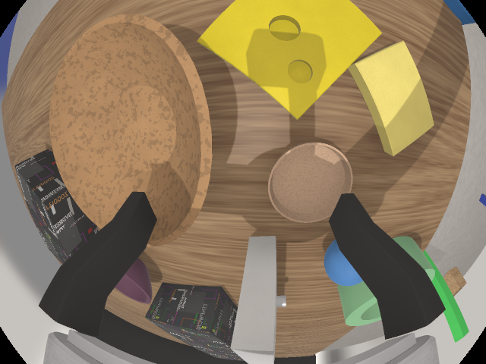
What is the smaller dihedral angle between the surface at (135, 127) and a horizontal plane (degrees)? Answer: 0
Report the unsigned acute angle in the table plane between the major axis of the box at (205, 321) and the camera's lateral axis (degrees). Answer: 73
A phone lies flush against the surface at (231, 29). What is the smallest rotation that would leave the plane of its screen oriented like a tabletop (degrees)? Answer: 0
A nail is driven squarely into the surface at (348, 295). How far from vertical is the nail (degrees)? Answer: 90
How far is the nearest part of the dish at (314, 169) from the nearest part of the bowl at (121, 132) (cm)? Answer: 4.1
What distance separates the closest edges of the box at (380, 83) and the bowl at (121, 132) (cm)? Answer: 8.1
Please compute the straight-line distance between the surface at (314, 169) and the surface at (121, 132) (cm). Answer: 14.4
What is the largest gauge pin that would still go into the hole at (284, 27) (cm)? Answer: 1.7
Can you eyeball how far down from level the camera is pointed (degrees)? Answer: 64
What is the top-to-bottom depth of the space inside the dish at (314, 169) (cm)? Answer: 0.7
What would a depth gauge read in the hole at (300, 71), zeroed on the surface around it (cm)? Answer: 0.3
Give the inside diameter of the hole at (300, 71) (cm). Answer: 1.4
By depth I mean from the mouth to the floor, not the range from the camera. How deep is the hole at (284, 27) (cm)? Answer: 0.6
